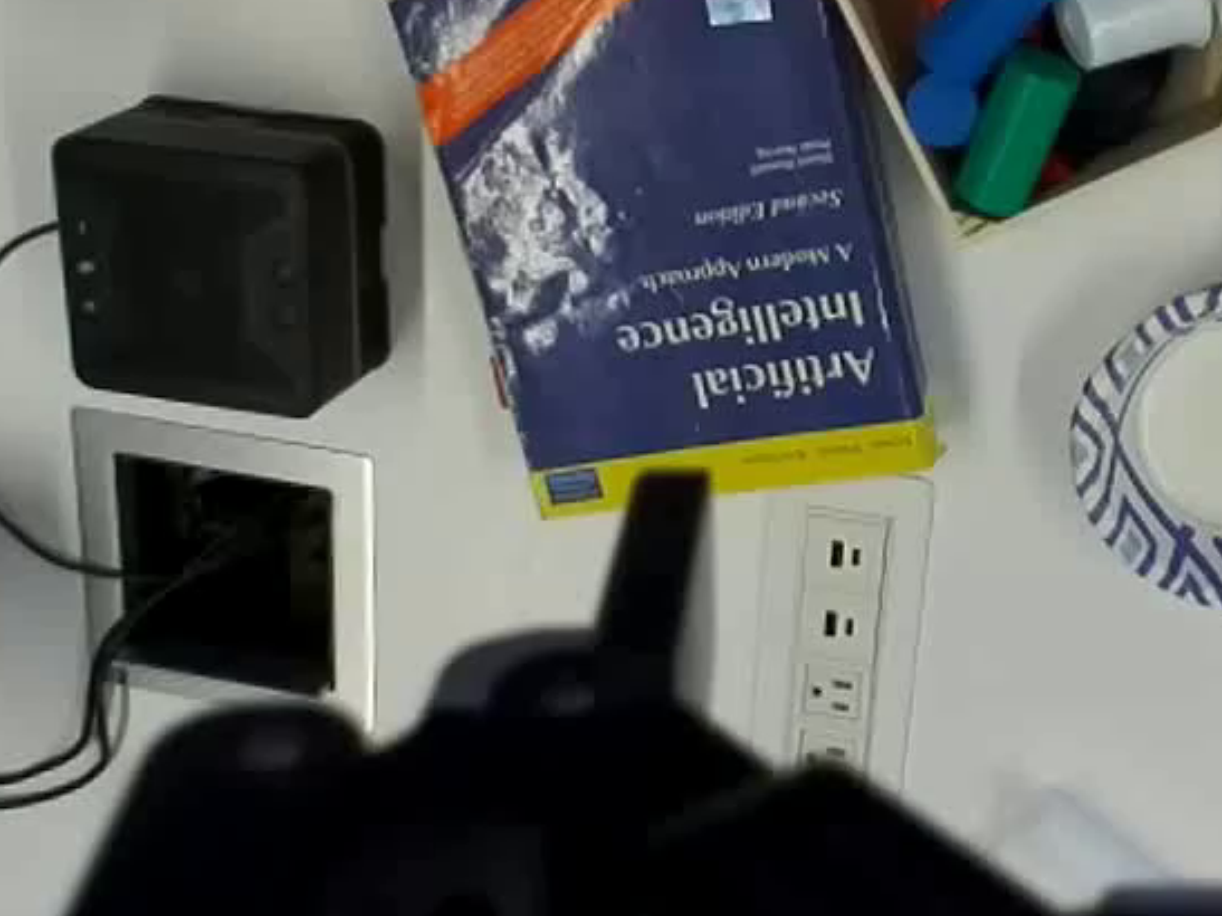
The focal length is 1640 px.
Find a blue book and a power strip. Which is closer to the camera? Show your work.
Blue book: at (680, 206), depth ~ 68.0 cm
Power strip: at (836, 635), depth ~ 78.7 cm
Comparison: 68.0 < 78.7
Closer: blue book
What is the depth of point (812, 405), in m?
0.700
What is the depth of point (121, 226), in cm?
72.2
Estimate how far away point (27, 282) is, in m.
0.812
